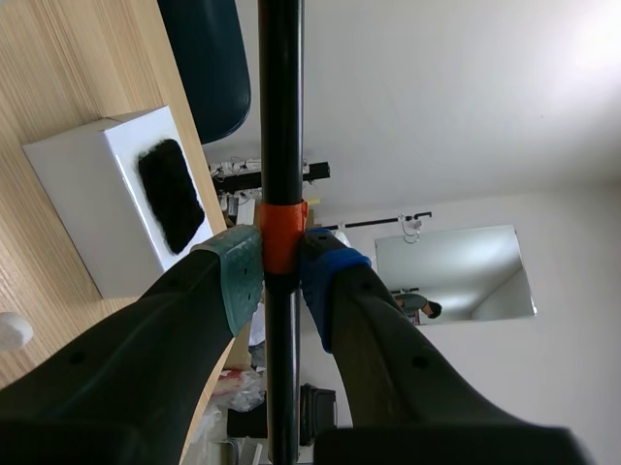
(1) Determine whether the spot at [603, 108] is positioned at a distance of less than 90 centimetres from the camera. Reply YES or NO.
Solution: NO
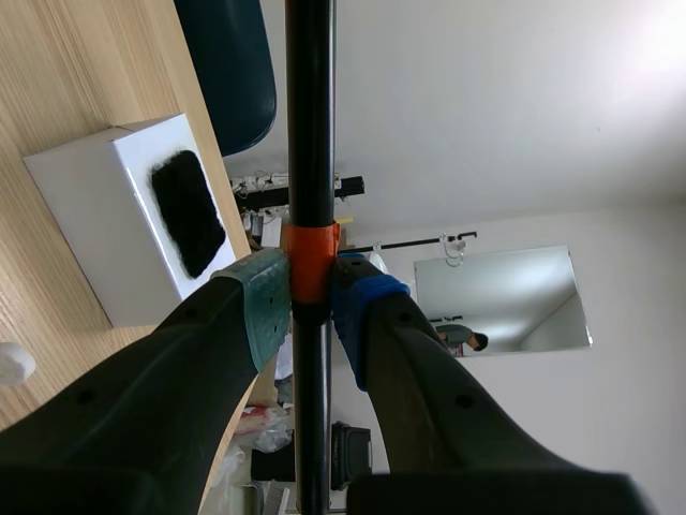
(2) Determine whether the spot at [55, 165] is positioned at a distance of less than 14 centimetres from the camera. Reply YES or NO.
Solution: NO
